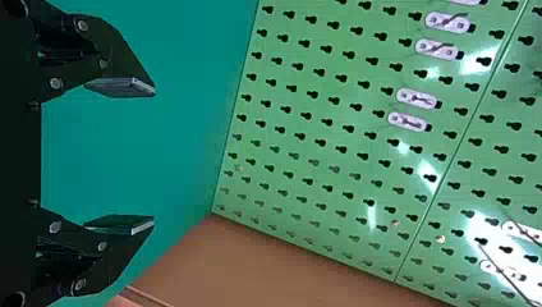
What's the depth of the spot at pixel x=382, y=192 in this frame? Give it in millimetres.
631 millimetres
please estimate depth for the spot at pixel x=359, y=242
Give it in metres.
0.676 metres
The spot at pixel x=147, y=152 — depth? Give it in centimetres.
43.4 centimetres
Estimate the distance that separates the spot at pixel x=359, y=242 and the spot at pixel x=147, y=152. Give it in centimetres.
52.5 centimetres
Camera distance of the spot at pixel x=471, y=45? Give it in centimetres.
52.1 centimetres
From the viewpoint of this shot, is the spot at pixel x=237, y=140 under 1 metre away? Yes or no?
yes
